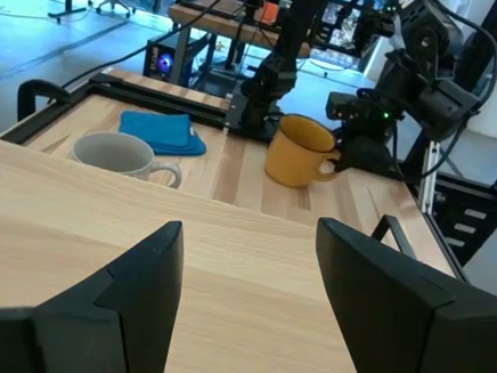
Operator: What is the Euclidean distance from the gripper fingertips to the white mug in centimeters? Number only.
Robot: 44.3
